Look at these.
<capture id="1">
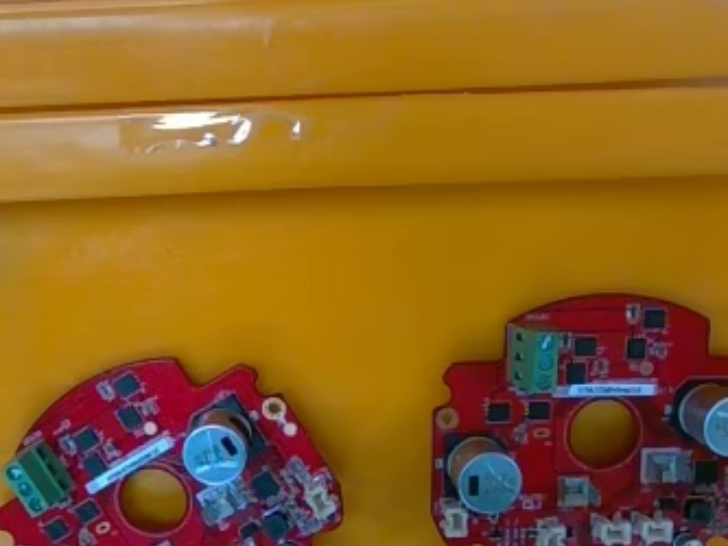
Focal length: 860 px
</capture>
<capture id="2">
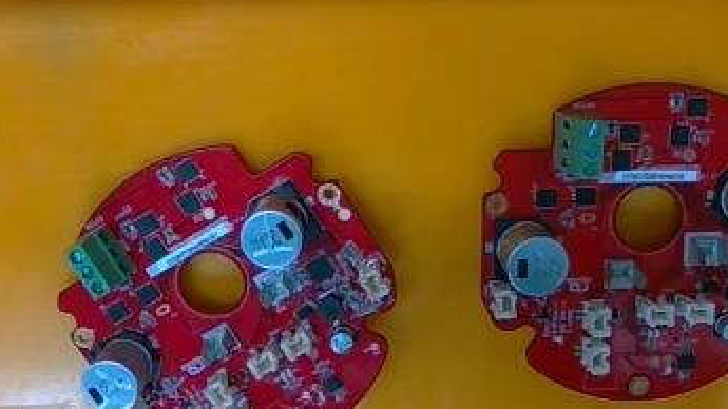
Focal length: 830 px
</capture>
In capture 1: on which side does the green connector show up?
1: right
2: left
2
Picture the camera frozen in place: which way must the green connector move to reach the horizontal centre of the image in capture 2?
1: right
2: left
1
